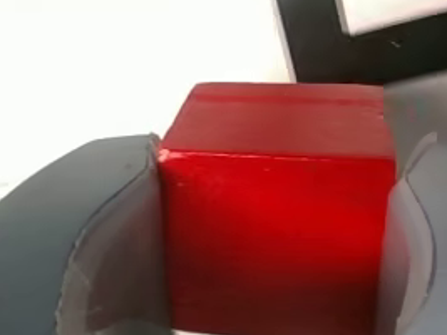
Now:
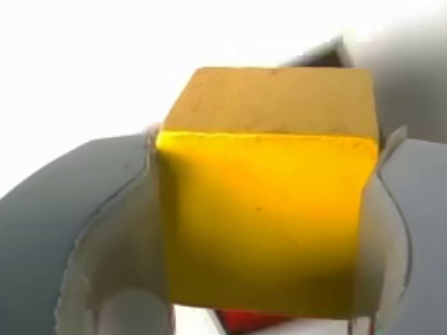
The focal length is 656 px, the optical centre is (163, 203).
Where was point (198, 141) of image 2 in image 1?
moved
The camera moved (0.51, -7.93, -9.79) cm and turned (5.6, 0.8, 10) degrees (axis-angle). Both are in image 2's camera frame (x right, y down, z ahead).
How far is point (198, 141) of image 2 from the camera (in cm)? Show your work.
Match in image 1: it moved, so can't triangulate
Depth by eye ≈ 11.4 cm
